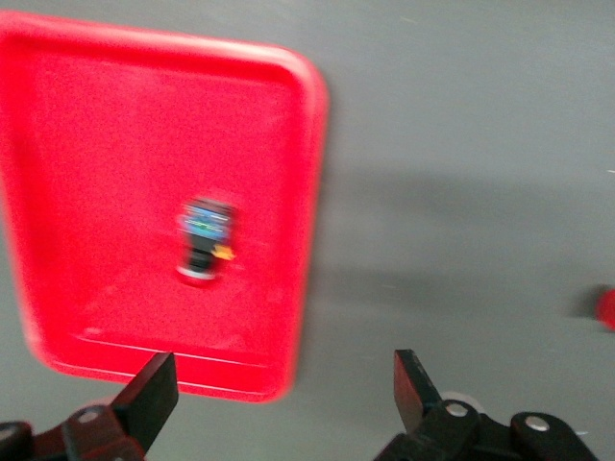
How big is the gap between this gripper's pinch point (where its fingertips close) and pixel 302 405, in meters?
0.287

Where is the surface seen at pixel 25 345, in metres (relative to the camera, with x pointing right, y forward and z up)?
(-0.321, 0.416, -0.125)

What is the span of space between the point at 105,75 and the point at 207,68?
87 mm

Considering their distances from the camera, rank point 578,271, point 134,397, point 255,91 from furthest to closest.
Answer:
1. point 578,271
2. point 255,91
3. point 134,397

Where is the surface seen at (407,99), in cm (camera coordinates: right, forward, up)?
(7.7, 29.5, 10.7)

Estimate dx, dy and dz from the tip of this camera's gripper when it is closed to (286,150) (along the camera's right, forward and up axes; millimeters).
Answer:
(-10, 150, 133)

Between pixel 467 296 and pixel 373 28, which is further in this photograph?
pixel 467 296

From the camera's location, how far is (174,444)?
1.499ft

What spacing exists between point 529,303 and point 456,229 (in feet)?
0.358

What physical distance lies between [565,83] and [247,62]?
24.4 cm

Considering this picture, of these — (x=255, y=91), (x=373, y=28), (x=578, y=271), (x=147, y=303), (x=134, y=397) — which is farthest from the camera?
(x=147, y=303)

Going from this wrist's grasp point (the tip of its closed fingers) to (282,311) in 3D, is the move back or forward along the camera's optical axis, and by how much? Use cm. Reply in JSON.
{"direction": "forward", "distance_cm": 19.8}

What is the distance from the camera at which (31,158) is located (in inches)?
12.77

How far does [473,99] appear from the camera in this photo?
0.292 meters

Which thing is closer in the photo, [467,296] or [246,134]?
[246,134]

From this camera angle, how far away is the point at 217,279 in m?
0.366

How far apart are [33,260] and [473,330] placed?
432 mm

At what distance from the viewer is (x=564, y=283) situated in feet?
1.128

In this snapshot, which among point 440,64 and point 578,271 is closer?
point 440,64

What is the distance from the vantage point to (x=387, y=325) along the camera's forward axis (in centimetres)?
37.3

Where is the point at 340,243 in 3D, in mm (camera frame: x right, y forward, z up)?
(28, 344, -8)

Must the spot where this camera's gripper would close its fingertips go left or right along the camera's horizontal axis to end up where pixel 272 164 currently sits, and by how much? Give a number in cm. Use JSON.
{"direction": "left", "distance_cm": 2.2}

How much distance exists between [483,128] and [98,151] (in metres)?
0.329

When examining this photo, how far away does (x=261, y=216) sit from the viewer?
33.9cm

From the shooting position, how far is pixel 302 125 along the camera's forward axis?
29.1 centimetres

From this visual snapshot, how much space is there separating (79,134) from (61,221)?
0.293ft

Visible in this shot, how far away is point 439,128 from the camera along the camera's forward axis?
0.301 m
